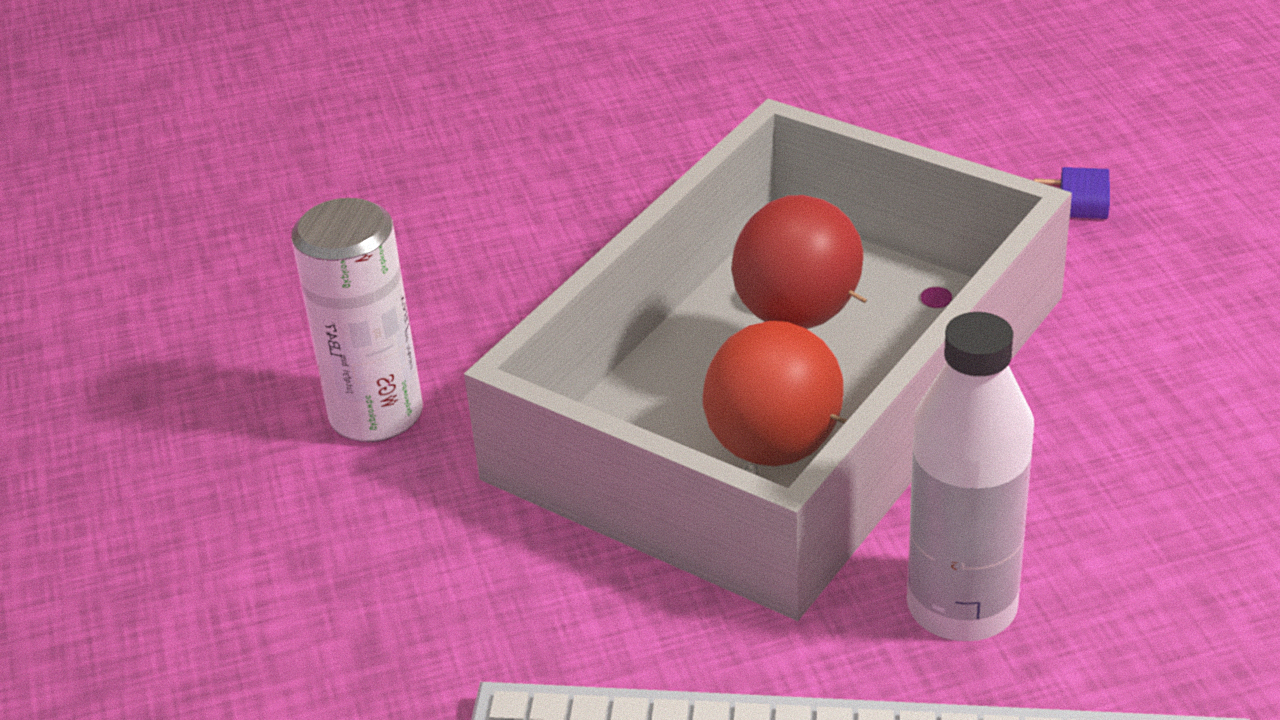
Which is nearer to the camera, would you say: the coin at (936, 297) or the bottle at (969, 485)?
The bottle.
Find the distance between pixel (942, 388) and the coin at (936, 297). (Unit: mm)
282 millimetres.
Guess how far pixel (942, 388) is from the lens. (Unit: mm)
919 millimetres.
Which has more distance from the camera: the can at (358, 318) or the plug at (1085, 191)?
The plug.
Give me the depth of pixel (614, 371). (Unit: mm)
1162 millimetres.
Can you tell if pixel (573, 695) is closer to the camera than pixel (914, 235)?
Yep.
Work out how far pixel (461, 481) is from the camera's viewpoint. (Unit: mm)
1103 millimetres.
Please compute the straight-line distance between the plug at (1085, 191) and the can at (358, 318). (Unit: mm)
462 millimetres.
